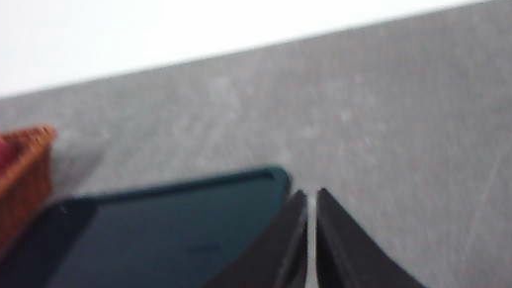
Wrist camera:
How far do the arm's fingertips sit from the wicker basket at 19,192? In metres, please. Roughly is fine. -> 0.44
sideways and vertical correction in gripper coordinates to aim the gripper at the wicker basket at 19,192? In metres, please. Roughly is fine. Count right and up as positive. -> (-0.29, -0.18)
